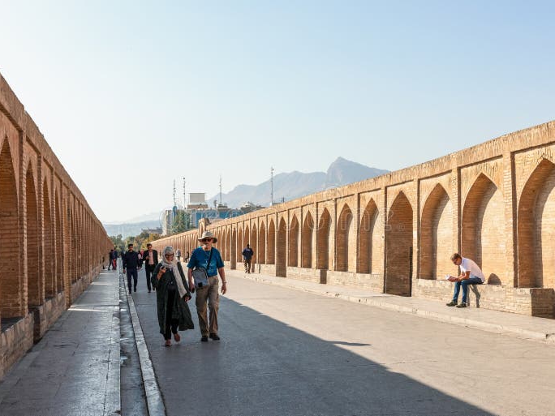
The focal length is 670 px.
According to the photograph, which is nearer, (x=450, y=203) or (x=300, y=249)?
(x=450, y=203)

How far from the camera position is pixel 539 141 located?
45.6 ft

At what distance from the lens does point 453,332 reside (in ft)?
39.1

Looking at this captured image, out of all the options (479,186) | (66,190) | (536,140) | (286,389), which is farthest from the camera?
(66,190)

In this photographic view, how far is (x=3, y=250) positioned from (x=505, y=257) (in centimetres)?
1129

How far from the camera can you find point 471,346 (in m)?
10.0

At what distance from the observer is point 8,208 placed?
10633mm

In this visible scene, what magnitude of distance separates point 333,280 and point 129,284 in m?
8.45

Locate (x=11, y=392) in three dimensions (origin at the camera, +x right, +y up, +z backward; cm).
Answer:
(-280, -195, -706)

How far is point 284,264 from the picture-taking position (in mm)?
39029

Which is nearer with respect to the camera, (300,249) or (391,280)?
(391,280)

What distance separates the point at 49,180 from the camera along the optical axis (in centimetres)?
1518

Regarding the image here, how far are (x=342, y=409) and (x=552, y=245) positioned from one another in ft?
32.6

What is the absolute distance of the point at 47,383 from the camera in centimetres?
746

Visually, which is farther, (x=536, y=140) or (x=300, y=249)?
(x=300, y=249)

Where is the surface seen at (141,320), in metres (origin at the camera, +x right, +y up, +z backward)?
(-2.96, -2.46, -14.56)

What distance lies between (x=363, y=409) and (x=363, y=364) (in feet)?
7.75

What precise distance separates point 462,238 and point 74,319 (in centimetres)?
986

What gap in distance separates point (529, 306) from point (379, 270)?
963 cm

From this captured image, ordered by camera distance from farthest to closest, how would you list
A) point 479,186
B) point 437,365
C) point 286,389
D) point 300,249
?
point 300,249
point 479,186
point 437,365
point 286,389

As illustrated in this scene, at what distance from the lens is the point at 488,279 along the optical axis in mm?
16805

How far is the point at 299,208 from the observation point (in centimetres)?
3387

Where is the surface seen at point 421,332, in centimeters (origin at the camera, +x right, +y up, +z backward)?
(258, -222, -1193)
